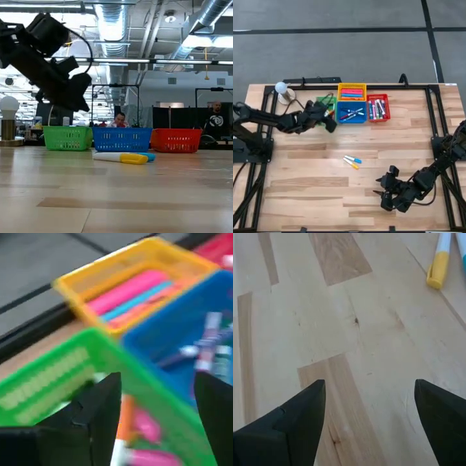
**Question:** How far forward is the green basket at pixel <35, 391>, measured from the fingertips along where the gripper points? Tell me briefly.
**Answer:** Approx. 6.4 cm.

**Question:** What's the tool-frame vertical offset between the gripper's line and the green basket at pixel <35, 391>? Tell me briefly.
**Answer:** Approximately 4.5 cm down.

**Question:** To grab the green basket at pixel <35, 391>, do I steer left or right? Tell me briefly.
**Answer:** It's left for the green basket at pixel <35, 391>.

